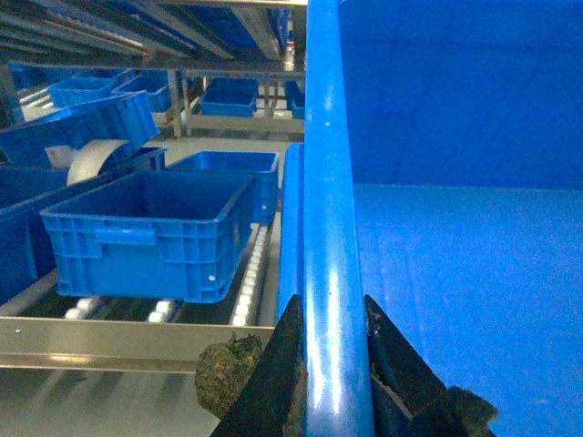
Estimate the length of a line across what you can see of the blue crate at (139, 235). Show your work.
Real size: about 42.1 cm
Edges: (50, 234), (248, 238)
Size in the image = sqrt((248 - 50)^2 + (238 - 234)^2) = 198 px
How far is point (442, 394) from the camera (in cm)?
6.8
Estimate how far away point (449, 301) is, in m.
0.26
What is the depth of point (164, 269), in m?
0.65
